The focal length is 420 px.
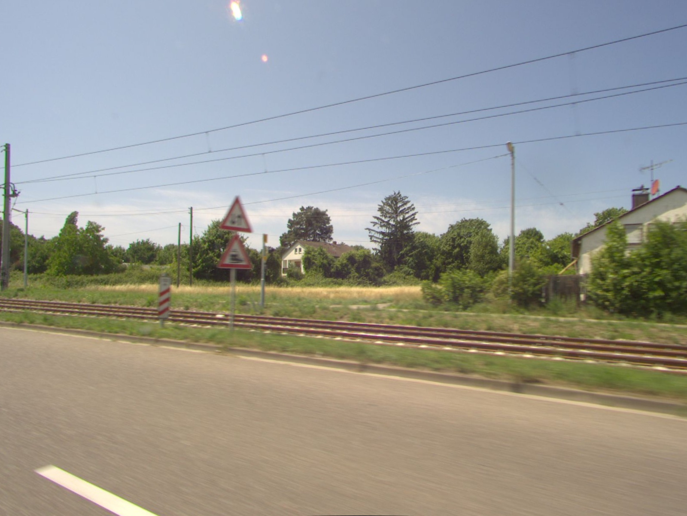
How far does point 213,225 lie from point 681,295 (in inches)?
2431

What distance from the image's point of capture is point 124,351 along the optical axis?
8149 millimetres

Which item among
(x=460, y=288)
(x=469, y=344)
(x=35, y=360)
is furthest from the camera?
(x=460, y=288)

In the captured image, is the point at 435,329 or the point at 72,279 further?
the point at 72,279

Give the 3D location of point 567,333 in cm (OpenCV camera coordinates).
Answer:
(707, 229, 1299)

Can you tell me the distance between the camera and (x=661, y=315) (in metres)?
18.0

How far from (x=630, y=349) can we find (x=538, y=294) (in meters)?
11.2

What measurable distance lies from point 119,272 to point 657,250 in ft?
191

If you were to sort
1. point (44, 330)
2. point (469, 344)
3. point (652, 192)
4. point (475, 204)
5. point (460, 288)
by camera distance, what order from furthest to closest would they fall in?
point (475, 204)
point (652, 192)
point (460, 288)
point (44, 330)
point (469, 344)

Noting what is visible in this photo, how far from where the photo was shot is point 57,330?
11.1m

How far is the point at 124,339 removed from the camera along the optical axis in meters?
9.56

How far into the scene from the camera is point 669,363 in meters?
8.50

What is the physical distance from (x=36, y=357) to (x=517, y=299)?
19.0 metres

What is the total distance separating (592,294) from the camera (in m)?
19.3

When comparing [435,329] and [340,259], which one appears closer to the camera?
[435,329]

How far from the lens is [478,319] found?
14.8 m

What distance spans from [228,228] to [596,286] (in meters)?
17.2

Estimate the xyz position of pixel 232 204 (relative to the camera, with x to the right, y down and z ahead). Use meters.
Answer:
(-2.24, -1.03, 8.59)

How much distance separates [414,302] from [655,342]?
12035mm

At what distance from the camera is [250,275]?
236 feet

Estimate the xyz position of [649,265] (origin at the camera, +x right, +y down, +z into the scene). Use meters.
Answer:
(13.13, 0.29, 17.61)

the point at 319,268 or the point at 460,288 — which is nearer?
the point at 460,288

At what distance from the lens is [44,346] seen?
341 inches
